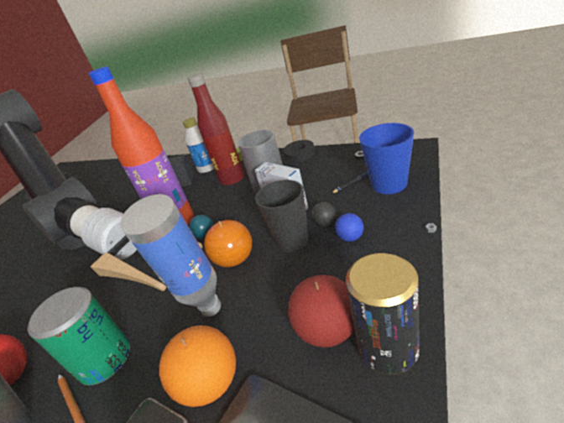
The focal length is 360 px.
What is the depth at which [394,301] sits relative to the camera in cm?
32.0

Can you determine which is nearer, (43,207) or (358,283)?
(358,283)

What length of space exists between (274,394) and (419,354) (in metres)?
0.17

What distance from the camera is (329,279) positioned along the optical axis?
420 millimetres

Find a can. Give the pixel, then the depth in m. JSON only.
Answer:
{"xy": [80, 335], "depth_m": 0.420}

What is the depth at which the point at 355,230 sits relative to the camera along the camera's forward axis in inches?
21.34

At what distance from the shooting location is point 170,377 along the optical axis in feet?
1.23

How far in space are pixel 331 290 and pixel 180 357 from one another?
0.571 ft

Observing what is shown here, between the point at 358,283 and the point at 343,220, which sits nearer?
the point at 358,283

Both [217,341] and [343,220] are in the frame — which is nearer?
[217,341]

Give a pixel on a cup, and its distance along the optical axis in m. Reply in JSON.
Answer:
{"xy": [389, 159], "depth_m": 0.589}

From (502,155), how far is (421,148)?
186.9 cm

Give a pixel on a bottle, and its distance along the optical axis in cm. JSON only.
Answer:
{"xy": [172, 252], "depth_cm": 39.1}

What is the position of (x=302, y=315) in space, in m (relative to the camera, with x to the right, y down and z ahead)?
(0.023, 0.114, 0.399)

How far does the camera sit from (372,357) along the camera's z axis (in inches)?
14.94

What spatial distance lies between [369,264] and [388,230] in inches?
8.92

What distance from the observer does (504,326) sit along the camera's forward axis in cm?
138.7

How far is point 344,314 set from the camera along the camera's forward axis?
39.5 centimetres

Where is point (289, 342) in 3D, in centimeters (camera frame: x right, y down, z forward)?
(0.9, 16.2, 45.1)

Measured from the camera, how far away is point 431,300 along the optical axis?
452 mm
